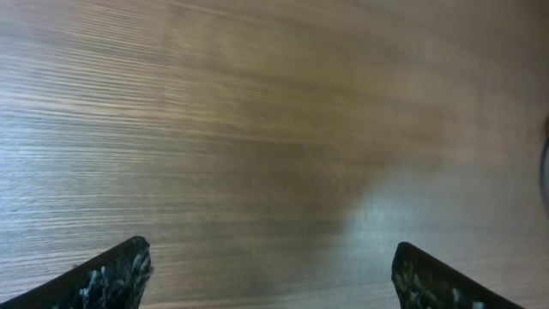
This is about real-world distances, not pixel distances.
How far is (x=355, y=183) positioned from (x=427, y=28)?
22.3cm

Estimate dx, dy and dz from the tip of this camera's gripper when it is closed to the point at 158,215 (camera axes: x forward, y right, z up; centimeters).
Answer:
(10.0, -8.1, -0.9)

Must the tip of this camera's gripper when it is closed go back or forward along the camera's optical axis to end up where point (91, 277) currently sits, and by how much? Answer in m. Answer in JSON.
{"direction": "back", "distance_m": 0.029}

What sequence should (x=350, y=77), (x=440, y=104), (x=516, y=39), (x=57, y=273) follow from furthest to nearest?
1. (x=516, y=39)
2. (x=440, y=104)
3. (x=350, y=77)
4. (x=57, y=273)

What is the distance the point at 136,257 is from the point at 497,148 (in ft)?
1.413

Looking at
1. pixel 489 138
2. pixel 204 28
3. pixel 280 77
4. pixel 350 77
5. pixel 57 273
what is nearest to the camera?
pixel 57 273

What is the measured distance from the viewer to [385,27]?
0.308 metres

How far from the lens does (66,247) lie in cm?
17.3

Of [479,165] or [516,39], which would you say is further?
[516,39]

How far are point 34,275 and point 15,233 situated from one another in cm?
2.8

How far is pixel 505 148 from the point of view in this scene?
1.193 feet

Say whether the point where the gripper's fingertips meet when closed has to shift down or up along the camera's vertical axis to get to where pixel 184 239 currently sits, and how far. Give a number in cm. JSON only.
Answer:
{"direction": "down", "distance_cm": 2.7}

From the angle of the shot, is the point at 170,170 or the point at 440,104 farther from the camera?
the point at 440,104

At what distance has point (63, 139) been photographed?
180 mm

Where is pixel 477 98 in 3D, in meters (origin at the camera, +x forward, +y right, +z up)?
(0.355, 0.261, 0.074)

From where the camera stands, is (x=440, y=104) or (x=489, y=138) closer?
(x=440, y=104)

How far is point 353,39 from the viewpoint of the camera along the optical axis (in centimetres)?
28.7

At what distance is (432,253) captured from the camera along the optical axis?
0.290 m

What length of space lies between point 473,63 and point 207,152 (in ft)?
1.205

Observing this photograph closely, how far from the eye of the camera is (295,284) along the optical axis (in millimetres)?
227

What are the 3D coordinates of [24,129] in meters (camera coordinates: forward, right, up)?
(0.173, -0.157, 0.016)

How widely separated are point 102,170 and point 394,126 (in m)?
0.267

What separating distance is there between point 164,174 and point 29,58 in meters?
0.112

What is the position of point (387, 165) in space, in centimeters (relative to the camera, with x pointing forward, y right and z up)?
(28.2, 11.4, -1.0)

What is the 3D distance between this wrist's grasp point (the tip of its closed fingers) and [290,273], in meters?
0.146

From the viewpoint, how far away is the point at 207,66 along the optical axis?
22.4 cm

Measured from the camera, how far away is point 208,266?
0.204 meters
